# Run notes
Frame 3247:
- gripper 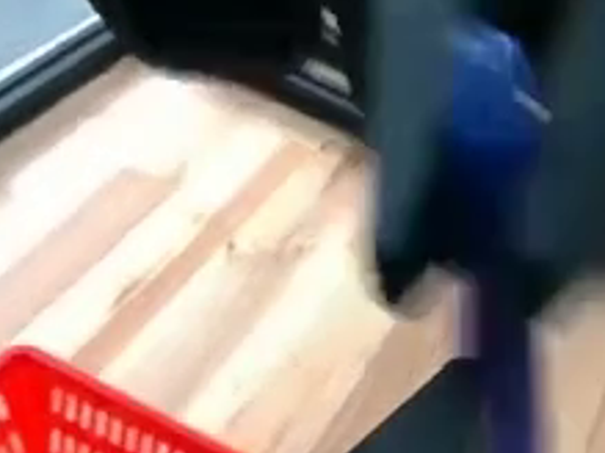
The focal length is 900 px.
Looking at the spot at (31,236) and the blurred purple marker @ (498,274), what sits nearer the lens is the blurred purple marker @ (498,274).
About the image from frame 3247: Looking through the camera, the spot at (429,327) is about 18.5 inches away.
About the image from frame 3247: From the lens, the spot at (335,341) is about 18.1 inches away.
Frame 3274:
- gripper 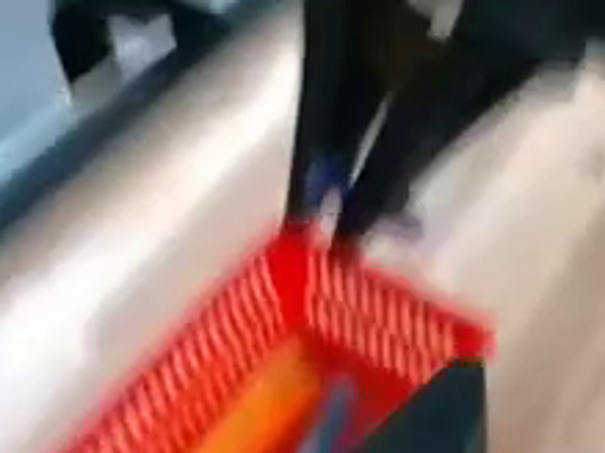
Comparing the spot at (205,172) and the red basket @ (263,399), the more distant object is the spot at (205,172).
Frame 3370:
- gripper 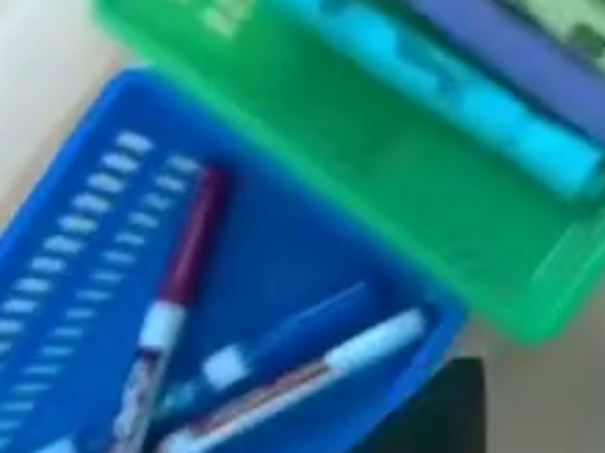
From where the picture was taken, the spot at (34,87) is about 12.8 inches away.
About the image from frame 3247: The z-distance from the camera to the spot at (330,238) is 20.1 inches.
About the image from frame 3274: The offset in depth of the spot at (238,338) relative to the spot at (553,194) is -2.7 inches.
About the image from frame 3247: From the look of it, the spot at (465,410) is 3.4 inches from the camera.
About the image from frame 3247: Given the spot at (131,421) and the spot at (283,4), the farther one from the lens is the spot at (131,421).
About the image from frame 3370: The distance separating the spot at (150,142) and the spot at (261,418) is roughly 3.4 inches.
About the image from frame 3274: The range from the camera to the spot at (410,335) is 15.3 inches.
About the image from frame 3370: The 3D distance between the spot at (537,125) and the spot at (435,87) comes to 1.3 inches.
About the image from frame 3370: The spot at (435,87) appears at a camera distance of 10.3 inches.
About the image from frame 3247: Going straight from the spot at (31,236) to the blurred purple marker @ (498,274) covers 17.0 inches.
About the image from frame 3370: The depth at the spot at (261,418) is 11.0 inches.
